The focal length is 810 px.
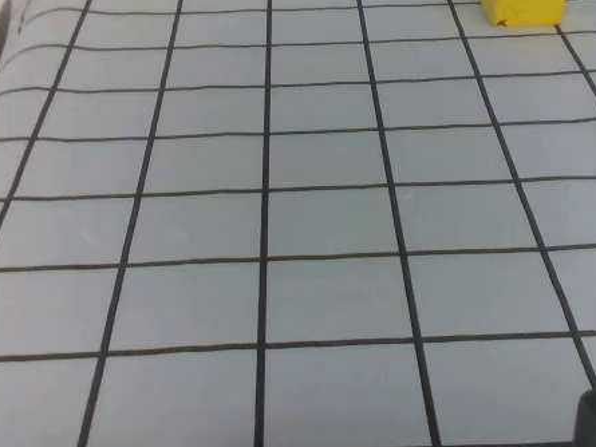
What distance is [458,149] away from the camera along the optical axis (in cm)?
34.5

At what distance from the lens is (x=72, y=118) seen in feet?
1.230

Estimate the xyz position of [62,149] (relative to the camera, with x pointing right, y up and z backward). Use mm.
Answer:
(-101, 32, -355)

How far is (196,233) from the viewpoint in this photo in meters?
0.306

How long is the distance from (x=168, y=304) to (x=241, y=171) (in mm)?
81

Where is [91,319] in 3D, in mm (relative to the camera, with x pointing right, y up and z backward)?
(-68, -32, -272)

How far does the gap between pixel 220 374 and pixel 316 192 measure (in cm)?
10.0

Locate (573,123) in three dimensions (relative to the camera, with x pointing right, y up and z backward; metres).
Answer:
(0.121, 0.044, -0.357)

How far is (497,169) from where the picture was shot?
1.088ft

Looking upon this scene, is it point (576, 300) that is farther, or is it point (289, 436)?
point (576, 300)

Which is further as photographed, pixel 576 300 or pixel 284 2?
pixel 284 2

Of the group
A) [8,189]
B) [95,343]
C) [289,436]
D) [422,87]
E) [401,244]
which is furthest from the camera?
[422,87]

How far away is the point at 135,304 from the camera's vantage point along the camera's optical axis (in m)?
0.277

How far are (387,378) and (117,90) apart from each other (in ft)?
0.712

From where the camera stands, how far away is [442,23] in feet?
1.450

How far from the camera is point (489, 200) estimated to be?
0.316m

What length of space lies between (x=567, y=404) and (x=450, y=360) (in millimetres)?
36

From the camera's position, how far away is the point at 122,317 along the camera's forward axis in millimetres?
272

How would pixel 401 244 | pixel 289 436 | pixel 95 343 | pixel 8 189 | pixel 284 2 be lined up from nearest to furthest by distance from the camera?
pixel 289 436, pixel 95 343, pixel 401 244, pixel 8 189, pixel 284 2

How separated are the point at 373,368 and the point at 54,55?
0.263 metres

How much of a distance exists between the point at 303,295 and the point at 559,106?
0.167m

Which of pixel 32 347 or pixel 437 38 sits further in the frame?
pixel 437 38

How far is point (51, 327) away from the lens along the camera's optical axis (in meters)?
0.270
